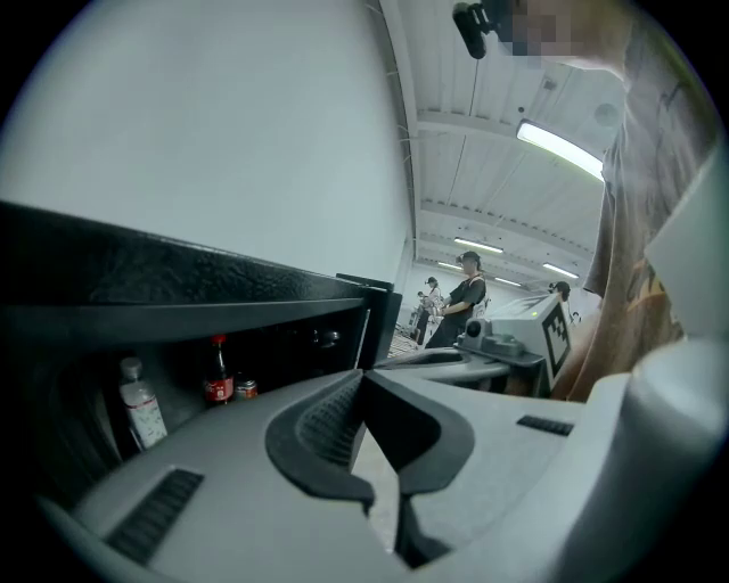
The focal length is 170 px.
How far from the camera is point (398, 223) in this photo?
2.382 meters

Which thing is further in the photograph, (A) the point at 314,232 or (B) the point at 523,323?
(A) the point at 314,232

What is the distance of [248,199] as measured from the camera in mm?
400

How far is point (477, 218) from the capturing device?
277.7cm

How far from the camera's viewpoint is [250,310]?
72mm

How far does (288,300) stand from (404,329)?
2598mm

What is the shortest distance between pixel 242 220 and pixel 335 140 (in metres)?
0.608

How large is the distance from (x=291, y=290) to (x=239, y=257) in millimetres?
41

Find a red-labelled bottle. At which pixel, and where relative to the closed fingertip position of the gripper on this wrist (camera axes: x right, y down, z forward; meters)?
(218, 375), offset (-0.271, 0.099, 0.126)

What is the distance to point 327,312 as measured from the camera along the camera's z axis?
0.514ft

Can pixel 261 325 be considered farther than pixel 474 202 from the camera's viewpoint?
No

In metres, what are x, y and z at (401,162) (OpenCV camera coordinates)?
(0.457, -1.589, 1.809)

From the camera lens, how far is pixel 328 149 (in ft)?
2.096

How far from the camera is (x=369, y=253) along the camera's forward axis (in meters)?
1.539

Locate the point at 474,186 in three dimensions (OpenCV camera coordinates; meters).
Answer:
(1.698, -1.620, 2.151)

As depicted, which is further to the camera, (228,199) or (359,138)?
(359,138)

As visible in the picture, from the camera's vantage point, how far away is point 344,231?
1.005 metres

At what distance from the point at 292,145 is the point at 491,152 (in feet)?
7.535
